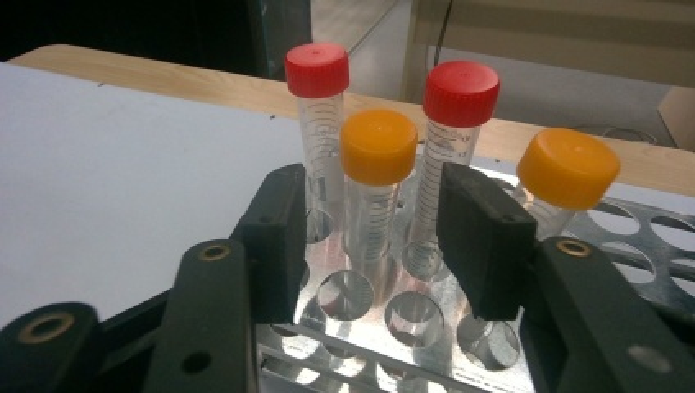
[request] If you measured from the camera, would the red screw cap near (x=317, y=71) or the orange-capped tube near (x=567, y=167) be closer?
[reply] the orange-capped tube
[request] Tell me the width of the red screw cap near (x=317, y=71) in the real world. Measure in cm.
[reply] 2.0 cm
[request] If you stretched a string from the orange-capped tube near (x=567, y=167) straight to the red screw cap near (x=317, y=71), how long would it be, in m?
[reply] 0.074 m
